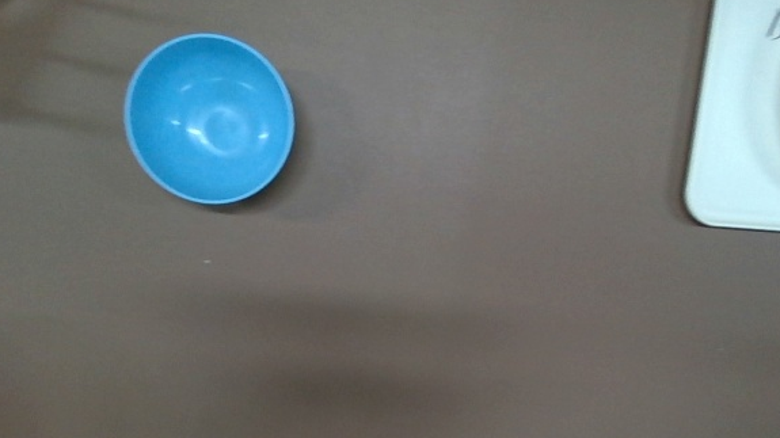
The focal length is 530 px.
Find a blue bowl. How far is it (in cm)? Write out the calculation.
Location: (206, 105)
Edges: (209, 34), (209, 204)
Size in the image = 204 - 34 = 170 px
True size ~ 13.6 cm
Distance from the camera = focal length * true size / size in the image = 530 * 13.6 / 170 = 42.4 cm
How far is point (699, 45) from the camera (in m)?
0.48
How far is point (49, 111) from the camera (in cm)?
46.4
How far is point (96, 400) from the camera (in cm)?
51.0
